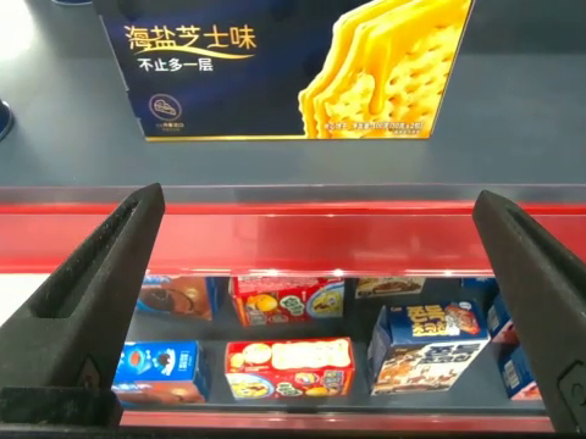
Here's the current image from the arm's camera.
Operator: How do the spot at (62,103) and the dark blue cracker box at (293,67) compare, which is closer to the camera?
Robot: Going with the dark blue cracker box at (293,67).
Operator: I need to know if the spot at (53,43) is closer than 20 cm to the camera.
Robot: no
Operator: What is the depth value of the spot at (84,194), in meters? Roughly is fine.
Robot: Close to 0.20 m.
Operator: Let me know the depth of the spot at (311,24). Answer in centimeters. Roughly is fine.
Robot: About 17 cm from the camera.
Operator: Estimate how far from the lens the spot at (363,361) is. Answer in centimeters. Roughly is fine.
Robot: It's 53 cm away.
